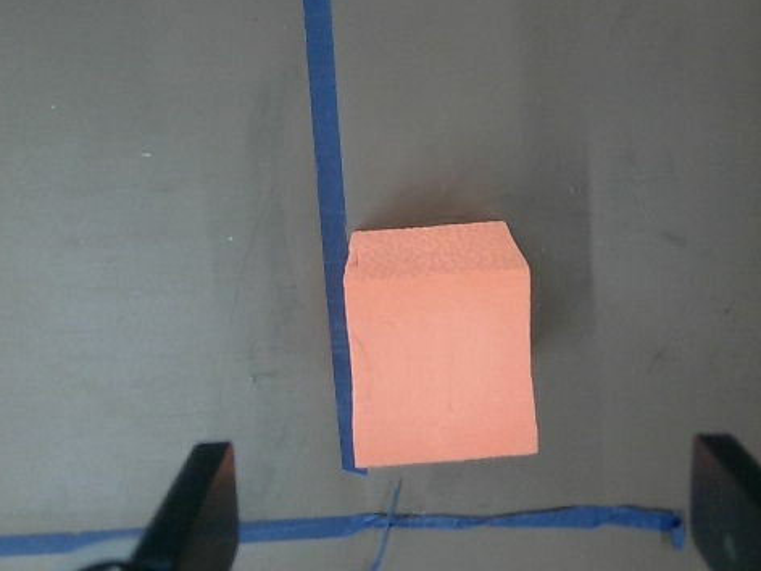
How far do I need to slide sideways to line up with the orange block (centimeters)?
0.2 left

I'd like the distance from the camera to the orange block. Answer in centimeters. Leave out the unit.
23.5

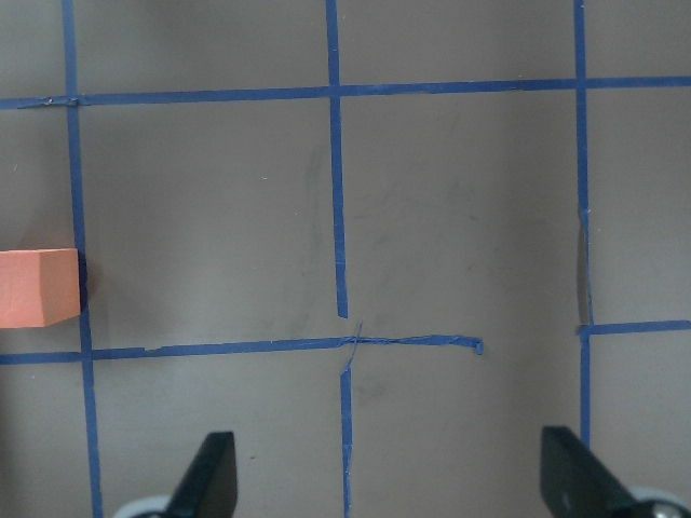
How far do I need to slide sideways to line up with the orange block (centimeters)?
26.7 left

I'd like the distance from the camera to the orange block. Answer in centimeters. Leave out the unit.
41.0

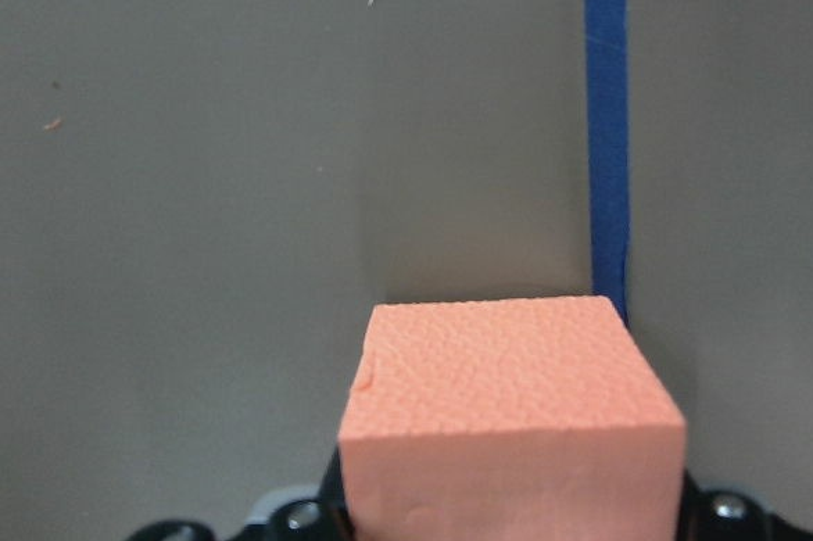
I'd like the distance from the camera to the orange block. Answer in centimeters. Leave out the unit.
11.0

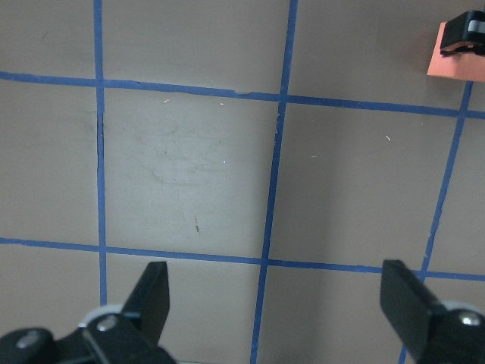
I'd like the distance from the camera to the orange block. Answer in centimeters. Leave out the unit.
40.1

